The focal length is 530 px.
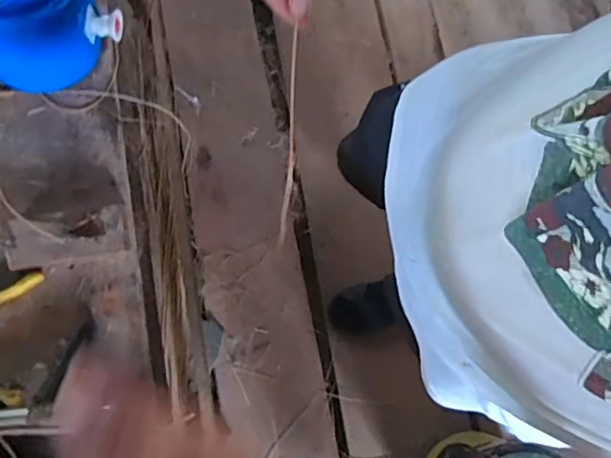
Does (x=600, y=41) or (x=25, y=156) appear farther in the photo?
(x=25, y=156)

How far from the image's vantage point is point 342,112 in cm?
141.0

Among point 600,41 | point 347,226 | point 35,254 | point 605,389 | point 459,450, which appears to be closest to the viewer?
point 605,389

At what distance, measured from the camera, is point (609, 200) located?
24.1 cm

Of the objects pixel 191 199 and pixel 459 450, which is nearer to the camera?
pixel 459 450

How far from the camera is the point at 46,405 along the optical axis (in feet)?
1.89

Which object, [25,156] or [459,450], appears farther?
[459,450]

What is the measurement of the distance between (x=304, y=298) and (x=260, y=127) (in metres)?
0.45

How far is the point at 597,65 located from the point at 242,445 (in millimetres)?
1080

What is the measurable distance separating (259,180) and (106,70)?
0.69 metres

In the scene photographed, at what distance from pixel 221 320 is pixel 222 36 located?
71.9 centimetres

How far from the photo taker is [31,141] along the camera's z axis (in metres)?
0.66

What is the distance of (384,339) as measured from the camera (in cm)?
133.0

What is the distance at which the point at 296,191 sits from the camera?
4.462ft

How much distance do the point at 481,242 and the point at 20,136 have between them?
57.9 centimetres

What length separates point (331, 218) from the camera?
4.492 ft

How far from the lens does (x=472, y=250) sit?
33.7 centimetres

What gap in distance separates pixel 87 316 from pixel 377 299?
2.432 ft

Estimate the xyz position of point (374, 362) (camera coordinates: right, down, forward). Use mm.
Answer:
(166, 313, 1312)

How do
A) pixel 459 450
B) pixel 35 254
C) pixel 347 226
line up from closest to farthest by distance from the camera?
pixel 35 254 → pixel 459 450 → pixel 347 226

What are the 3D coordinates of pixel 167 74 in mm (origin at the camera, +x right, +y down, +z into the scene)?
(-354, -399, 1337)

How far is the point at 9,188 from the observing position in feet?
2.09

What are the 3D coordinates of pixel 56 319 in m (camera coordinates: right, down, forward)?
(-0.278, 0.098, 0.615)
